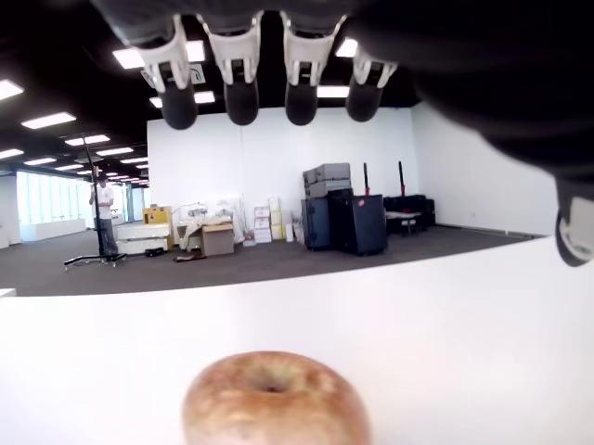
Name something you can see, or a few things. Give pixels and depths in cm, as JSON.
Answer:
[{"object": "apple", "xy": [276, 401], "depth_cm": 12.9}]

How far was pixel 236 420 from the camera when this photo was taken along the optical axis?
0.121 metres

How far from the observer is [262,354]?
6.36 inches

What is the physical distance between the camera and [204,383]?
143 mm

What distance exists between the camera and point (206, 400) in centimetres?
13.2

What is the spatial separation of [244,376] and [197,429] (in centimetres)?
3.1

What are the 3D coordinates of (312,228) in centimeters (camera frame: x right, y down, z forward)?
(24.1, 6.3, 544.1)

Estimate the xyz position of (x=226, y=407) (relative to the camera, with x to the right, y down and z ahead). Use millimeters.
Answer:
(-25, 66, 127)

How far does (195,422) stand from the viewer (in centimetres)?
12.6

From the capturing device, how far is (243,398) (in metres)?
0.130

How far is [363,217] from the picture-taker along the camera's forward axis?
183.78 inches

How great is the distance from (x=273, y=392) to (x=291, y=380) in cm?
1.2

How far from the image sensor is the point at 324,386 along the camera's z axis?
0.141 metres
